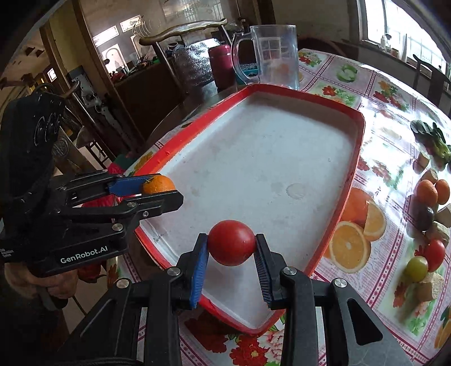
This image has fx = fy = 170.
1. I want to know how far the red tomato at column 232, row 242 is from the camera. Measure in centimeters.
10 cm
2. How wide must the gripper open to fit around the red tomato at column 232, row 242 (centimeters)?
3 cm
